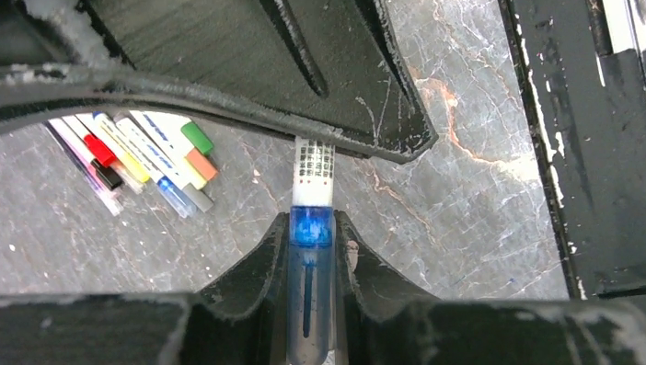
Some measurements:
Question: Tell me the distance between the camera and pixel x=645, y=210. Use cm. No need to be exact.
Answer: about 26 cm

Question: Which of these two is further from the camera: pixel x=293, y=329, pixel x=50, y=38?
Answer: pixel x=293, y=329

Question: From where this photo was taken, how far away is pixel x=517, y=121? Use cm. No need to be exact.
Answer: about 27 cm

Question: How much distance separates the camera from pixel x=165, y=147? Use cm. No need to be exact.
Answer: about 35 cm

